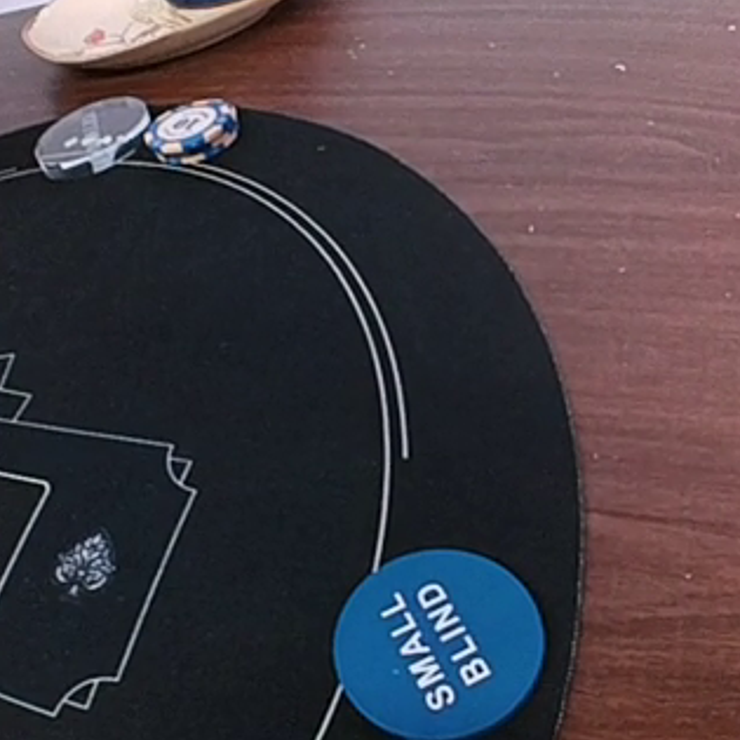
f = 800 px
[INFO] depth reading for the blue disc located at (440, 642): 7.0 inches
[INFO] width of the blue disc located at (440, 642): 1.9 inches
